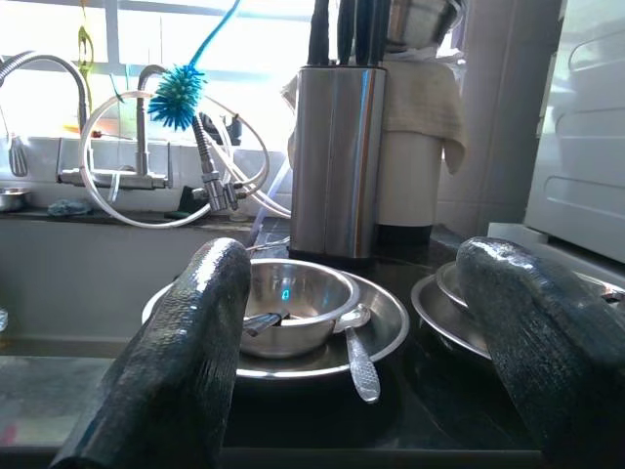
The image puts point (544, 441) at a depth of 7 centimetres.
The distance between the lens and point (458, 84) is 56 centimetres.
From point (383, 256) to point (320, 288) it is 23 centimetres.
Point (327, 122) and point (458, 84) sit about 23 centimetres from each other.
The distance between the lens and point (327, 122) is 46 centimetres.
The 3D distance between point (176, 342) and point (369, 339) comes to 23 centimetres.
